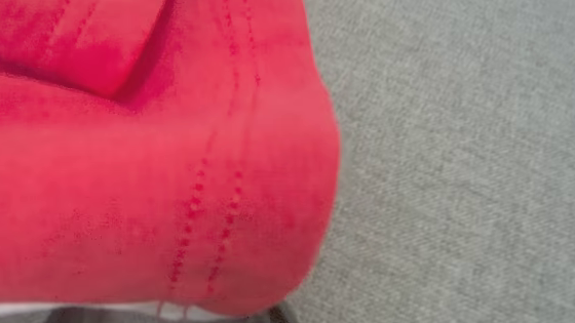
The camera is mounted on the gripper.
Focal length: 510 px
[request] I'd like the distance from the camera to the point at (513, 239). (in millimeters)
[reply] 121 millimetres.
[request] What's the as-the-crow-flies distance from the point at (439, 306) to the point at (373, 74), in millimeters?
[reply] Roughly 65 millimetres.
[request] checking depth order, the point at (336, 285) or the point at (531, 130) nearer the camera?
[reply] the point at (336, 285)
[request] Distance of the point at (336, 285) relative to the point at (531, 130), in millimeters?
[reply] Straight line: 70 millimetres.
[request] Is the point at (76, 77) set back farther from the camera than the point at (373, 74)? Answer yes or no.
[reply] No.
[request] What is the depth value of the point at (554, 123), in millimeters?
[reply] It's about 146 millimetres away.
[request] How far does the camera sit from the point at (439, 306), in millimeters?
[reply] 107 millimetres from the camera.
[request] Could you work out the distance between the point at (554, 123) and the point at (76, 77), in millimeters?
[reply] 119 millimetres or so.
